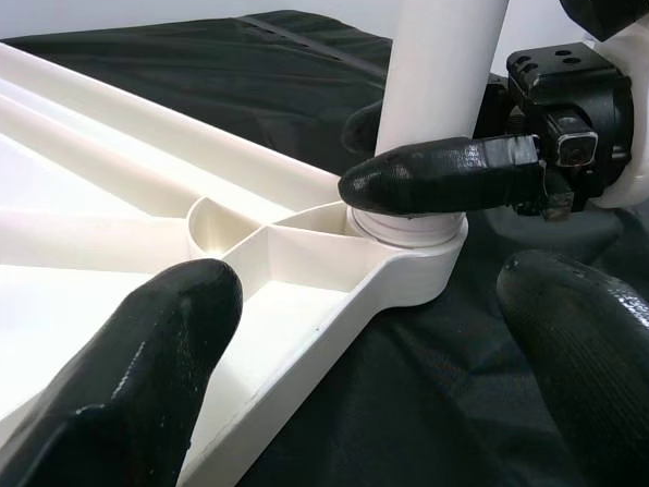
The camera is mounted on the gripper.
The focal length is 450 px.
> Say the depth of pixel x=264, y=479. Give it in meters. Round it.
0.13
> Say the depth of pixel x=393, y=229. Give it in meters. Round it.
0.16
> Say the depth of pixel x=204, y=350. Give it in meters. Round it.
0.08
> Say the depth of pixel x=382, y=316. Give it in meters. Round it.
0.18
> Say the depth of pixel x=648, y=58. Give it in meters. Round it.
0.13
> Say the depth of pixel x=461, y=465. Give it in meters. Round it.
0.13
